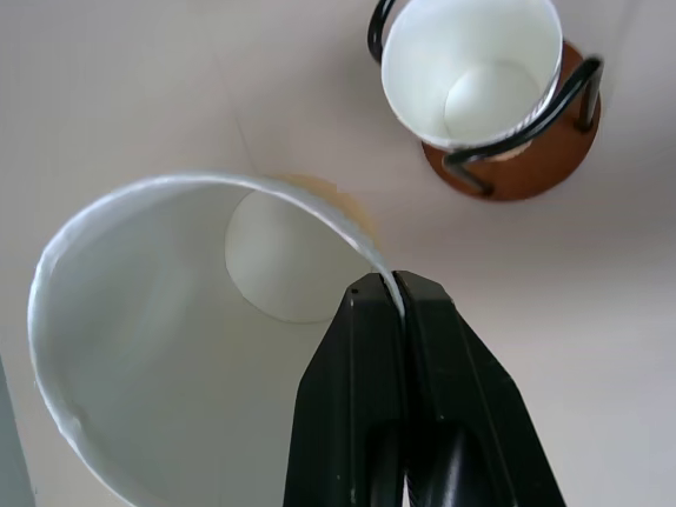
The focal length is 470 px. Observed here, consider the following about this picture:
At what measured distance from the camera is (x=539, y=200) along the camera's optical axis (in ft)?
0.962

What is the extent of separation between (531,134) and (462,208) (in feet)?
0.436

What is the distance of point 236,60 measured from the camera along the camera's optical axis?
37.9 centimetres

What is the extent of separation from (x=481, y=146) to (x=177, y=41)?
32.7cm

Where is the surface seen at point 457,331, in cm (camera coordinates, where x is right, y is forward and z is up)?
(1.8, 7.0, -1.2)

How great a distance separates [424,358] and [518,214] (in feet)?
0.851

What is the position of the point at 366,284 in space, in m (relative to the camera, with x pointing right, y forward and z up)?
(0.005, 0.085, -0.006)

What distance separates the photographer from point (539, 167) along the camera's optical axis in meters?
0.281

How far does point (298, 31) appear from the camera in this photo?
35.0cm

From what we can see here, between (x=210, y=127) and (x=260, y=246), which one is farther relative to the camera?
(x=210, y=127)

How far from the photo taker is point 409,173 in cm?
32.3

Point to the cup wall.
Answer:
[150,357]

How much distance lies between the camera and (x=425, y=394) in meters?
0.062

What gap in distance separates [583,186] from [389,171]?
0.408ft

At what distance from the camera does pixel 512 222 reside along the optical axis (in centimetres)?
30.1

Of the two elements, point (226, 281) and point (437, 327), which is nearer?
point (437, 327)

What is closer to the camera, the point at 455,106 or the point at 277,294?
the point at 277,294

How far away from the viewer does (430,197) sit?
0.320 m
